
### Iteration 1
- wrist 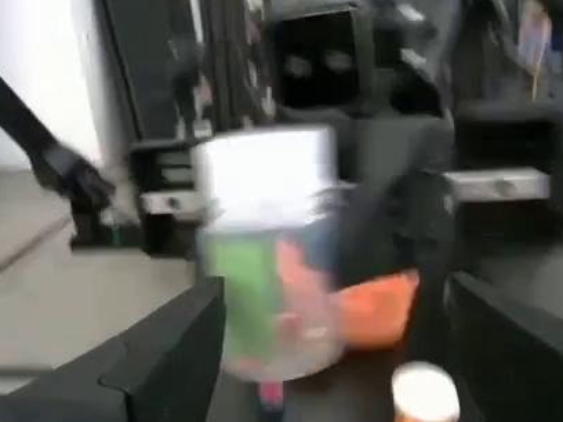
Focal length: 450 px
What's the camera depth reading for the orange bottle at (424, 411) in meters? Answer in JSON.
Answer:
{"value_m": 0.294}

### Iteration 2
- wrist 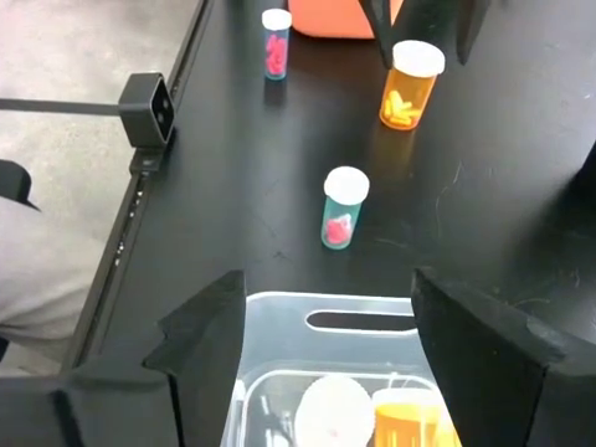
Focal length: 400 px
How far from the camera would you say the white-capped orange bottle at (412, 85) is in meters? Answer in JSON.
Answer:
{"value_m": 0.337}

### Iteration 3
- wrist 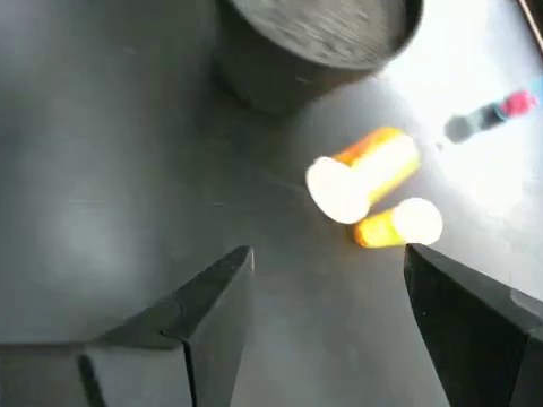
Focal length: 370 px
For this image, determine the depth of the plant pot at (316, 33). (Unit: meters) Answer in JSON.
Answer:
{"value_m": 0.181}
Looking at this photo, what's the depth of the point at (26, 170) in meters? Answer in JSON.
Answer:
{"value_m": 0.214}
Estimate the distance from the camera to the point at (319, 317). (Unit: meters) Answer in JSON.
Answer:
{"value_m": 0.233}
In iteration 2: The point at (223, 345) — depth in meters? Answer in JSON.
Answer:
{"value_m": 0.082}
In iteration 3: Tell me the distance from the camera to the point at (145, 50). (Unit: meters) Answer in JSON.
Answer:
{"value_m": 0.249}
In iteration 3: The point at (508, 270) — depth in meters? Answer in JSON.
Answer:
{"value_m": 0.285}
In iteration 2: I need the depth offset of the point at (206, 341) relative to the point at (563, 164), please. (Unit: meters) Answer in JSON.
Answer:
{"value_m": -0.286}
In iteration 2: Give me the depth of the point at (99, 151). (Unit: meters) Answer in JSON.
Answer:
{"value_m": 1.517}
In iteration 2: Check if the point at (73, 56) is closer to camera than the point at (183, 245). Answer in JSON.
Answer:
{"value": false}
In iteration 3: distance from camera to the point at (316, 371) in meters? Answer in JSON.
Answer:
{"value_m": 0.224}
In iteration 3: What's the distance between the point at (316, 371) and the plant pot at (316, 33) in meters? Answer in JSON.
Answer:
{"value_m": 0.193}
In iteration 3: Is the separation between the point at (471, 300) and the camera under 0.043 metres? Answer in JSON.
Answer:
{"value": false}
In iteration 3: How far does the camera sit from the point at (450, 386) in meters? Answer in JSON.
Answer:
{"value_m": 0.079}
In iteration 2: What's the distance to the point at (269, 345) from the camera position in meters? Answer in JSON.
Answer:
{"value_m": 0.211}
